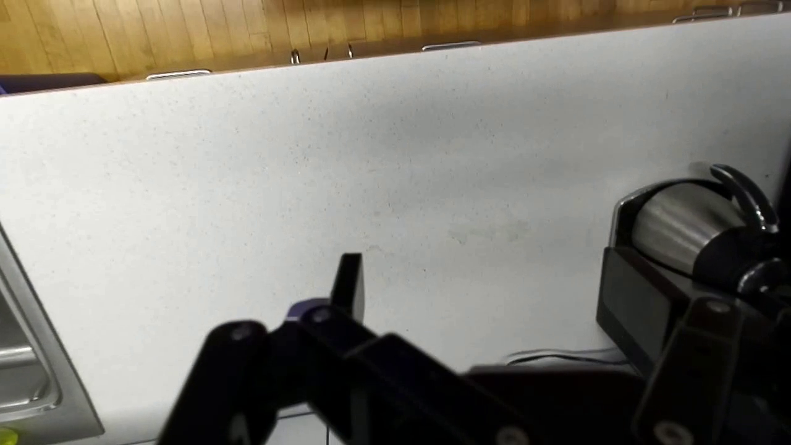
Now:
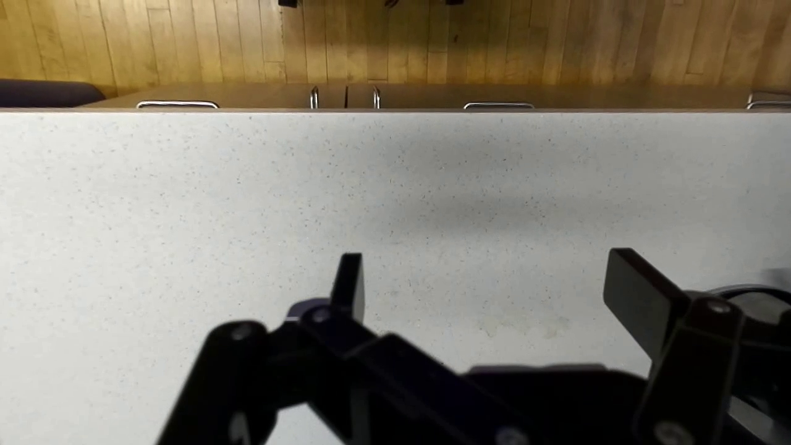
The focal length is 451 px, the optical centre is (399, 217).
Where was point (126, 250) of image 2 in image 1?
[155, 197]
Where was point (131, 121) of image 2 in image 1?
[145, 89]
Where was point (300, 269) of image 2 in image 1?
[297, 200]
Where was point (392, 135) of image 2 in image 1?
[357, 78]
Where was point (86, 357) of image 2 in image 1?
[136, 289]
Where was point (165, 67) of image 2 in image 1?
[159, 49]
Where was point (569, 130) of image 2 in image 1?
[505, 58]
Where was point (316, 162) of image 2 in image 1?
[298, 108]
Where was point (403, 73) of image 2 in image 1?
[380, 30]
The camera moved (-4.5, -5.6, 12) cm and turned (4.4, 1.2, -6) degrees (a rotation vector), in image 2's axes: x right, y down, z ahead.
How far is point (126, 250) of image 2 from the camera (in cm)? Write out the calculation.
Same point in image 1: (155, 197)
Lens distortion: small
Corrected for the turn = (155, 197) rotated by (-4.4, -1.2, 6) degrees = (145, 205)
Shift in y = 205 − 250 = -45 px
Pixels from centre = 205 − 217 = -12 px
Depth = (focal length × move down − pixels from centre × move ahead) ÷ shift = (451 × (-5.6) − (-12) × 12) ÷ (-45) = (-2525.6 − (-144)) ÷ (-45) = -2381.6 ÷ (-45) = 52.9 cm
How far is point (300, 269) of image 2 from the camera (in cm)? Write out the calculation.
Same point in image 1: (297, 200)
Lens distortion: small
Corrected for the turn = (297, 200) rotated by (-4.4, -1.2, 6) degrees = (288, 223)
Shift in y = 223 − 269 = -46 px
Pixels from centre = 223 − 217 = 6 px
Depth = (focal length × move down − pixels from centre × move ahead) ÷ shift = (451 × (-5.6) − 6 × 12) ÷ (-46) = (-2525.6 − 72) ÷ (-46) = -2597.6 ÷ (-46) = 56.5 cm
